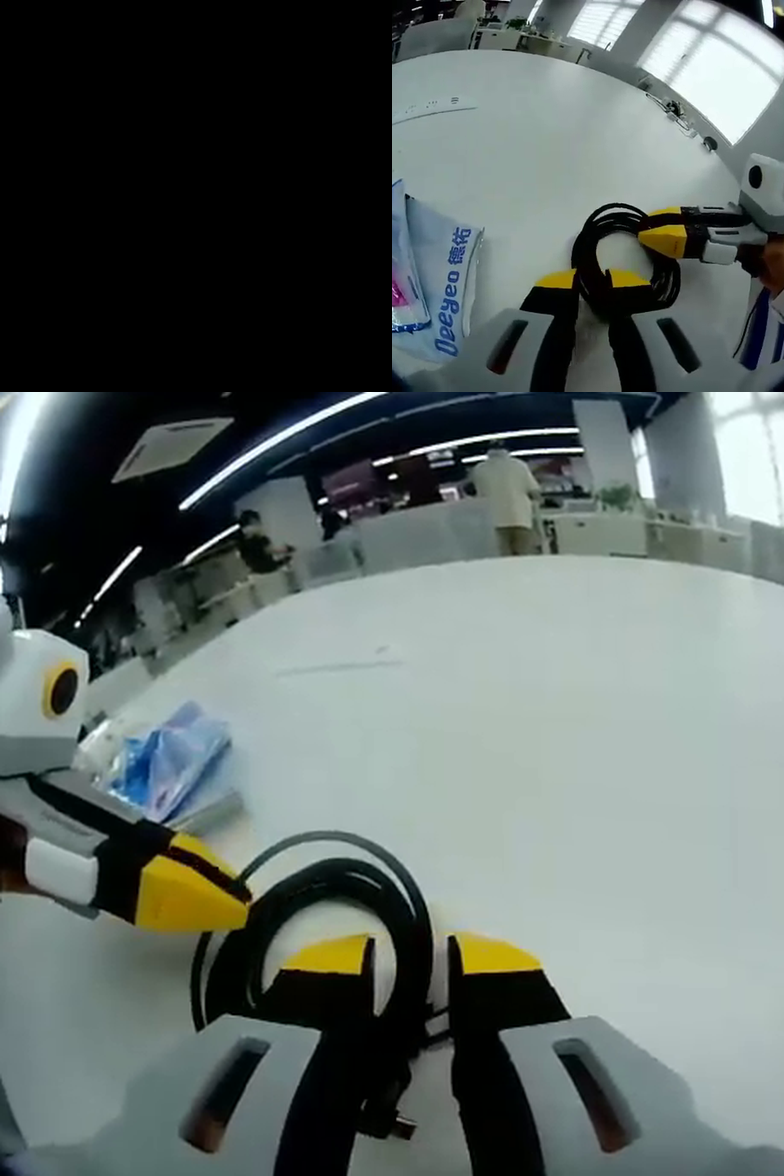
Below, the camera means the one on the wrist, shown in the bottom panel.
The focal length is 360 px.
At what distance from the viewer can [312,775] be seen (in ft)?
0.778

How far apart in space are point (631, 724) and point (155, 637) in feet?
19.015

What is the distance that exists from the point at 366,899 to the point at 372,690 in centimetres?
20.7

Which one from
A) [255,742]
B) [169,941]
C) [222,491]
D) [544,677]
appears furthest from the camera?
[222,491]

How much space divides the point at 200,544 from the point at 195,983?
19.523ft

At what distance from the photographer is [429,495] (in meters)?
2.398

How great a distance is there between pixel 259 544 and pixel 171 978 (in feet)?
12.957

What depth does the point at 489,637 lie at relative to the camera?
335 mm

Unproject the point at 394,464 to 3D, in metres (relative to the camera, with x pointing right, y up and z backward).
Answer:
(-0.010, 2.843, -2.284)

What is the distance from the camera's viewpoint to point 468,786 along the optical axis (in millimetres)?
190

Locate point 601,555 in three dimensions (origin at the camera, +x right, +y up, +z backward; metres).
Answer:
(1.563, 1.708, -1.963)

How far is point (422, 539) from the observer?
0.940m

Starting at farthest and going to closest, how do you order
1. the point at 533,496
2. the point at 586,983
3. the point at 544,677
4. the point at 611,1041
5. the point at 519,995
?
the point at 533,496 > the point at 544,677 > the point at 586,983 > the point at 519,995 > the point at 611,1041

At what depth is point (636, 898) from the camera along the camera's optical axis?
0.378 ft

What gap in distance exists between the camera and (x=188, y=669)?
671 millimetres

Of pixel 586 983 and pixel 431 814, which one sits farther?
pixel 431 814

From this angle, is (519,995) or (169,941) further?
(169,941)

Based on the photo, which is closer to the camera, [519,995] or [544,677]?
[519,995]

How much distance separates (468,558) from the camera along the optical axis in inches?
36.39

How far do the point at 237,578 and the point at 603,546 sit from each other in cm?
472.0

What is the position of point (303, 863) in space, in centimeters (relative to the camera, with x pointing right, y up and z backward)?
(-4.6, -4.2, -18.1)

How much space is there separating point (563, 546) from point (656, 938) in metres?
2.934

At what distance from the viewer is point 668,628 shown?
0.884 ft
